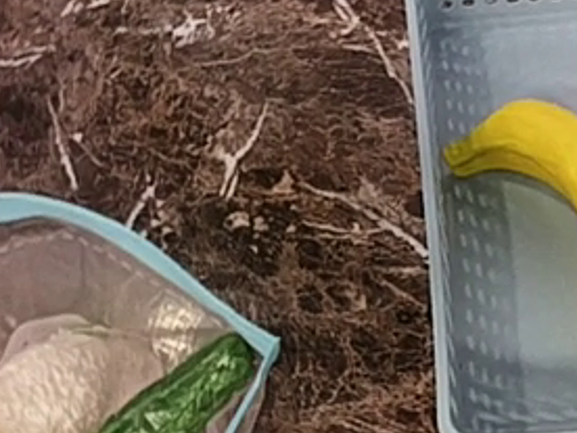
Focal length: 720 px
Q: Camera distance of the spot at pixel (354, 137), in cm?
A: 45 centimeters
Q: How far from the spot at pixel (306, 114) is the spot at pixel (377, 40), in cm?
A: 7 centimeters
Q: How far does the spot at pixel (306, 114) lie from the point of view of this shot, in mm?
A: 462 millimeters
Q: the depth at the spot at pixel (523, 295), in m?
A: 0.38 meters
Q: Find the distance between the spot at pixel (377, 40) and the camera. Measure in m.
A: 0.47 meters
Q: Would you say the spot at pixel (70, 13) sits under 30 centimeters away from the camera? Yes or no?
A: no
